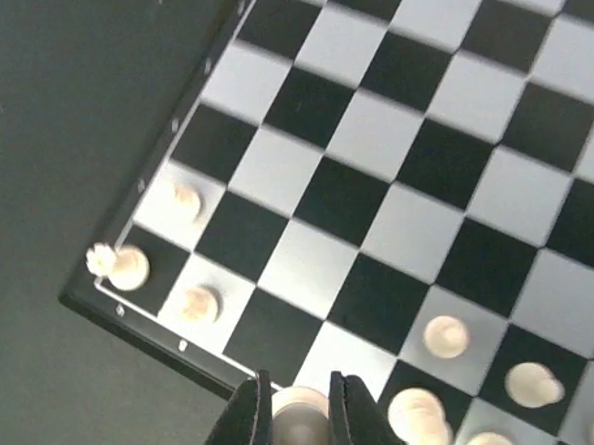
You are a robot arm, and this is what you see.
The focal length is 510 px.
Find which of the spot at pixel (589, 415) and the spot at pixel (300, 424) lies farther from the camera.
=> spot at pixel (589, 415)
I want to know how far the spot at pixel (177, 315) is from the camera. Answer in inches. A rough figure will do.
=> 8
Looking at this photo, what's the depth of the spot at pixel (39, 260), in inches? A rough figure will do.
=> 9
